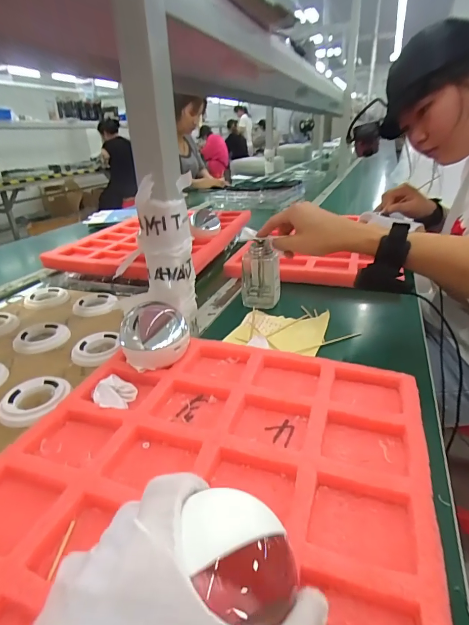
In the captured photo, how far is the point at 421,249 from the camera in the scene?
0.438 metres

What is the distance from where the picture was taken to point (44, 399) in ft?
1.294

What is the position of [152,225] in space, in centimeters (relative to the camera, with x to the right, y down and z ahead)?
(-9.4, -10.0, 41.7)

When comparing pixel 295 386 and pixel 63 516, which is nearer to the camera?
pixel 63 516

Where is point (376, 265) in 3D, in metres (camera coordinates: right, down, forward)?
(0.183, -0.061, 0.466)

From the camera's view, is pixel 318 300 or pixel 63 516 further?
pixel 318 300

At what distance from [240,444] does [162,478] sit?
0.402 feet

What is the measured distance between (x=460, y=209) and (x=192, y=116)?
1.566m

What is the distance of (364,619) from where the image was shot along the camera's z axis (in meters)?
0.202

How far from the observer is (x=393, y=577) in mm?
207

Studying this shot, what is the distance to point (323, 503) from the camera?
0.267 metres

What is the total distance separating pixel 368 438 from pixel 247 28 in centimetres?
76.2

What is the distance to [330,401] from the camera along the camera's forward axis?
34.2 centimetres

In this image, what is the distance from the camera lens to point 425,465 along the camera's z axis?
274mm

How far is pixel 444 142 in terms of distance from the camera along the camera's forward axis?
2.160 feet

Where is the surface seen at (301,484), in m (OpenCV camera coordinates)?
(0.049, 0.126, 0.266)

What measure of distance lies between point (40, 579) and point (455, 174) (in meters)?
0.946

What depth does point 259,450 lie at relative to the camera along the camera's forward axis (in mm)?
295

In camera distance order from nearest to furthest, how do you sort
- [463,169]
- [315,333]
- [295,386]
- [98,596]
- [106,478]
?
[98,596] < [106,478] < [295,386] < [315,333] < [463,169]

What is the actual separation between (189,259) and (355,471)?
30.0cm

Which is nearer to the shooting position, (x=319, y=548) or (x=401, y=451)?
(x=319, y=548)

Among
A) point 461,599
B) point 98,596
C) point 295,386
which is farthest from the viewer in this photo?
point 295,386

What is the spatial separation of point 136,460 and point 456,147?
0.744 metres
